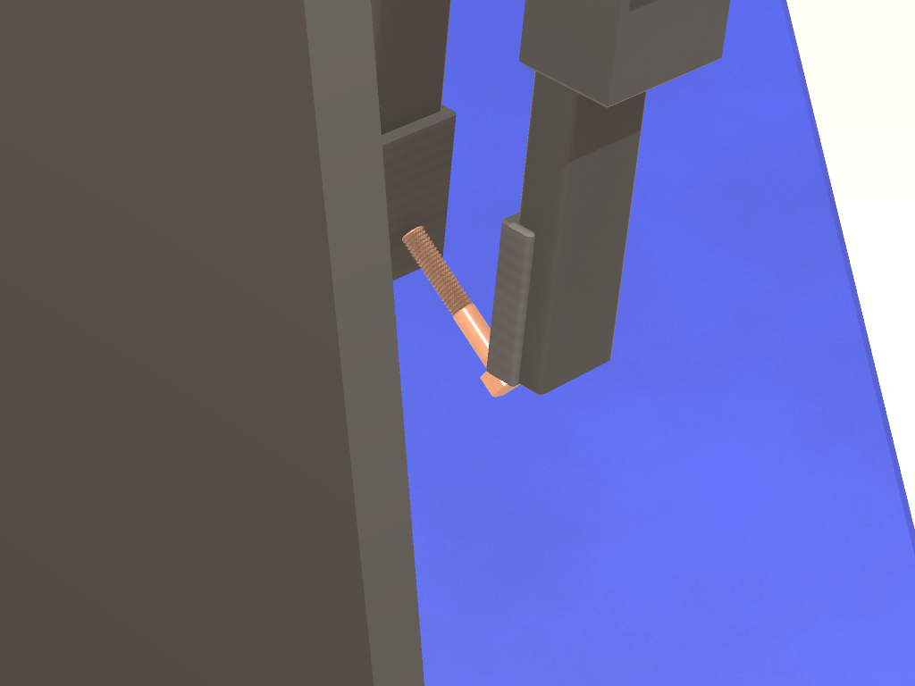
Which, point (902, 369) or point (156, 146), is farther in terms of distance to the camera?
point (902, 369)

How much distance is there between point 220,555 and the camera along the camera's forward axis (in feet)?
1.204

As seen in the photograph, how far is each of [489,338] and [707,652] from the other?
14.6cm

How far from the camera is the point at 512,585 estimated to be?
680 mm

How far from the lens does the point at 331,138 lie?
0.281 m

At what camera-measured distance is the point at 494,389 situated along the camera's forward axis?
0.548 metres

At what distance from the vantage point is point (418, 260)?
0.554 meters

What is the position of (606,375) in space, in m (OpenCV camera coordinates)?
(0.037, 0.008, 0.721)

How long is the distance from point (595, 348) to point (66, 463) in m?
0.165

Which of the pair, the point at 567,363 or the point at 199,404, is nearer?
the point at 199,404

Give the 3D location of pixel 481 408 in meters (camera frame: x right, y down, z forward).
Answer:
(0.006, 0.016, 0.715)

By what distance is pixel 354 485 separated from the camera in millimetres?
321

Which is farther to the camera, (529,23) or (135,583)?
(529,23)

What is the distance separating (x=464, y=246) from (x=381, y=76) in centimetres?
21.9

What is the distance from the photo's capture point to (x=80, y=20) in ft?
1.006

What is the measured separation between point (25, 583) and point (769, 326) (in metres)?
0.327

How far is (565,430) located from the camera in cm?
71.0
